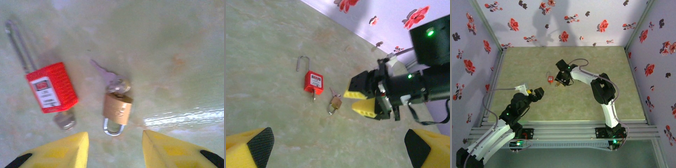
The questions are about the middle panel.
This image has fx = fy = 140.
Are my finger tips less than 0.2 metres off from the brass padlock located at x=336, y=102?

no

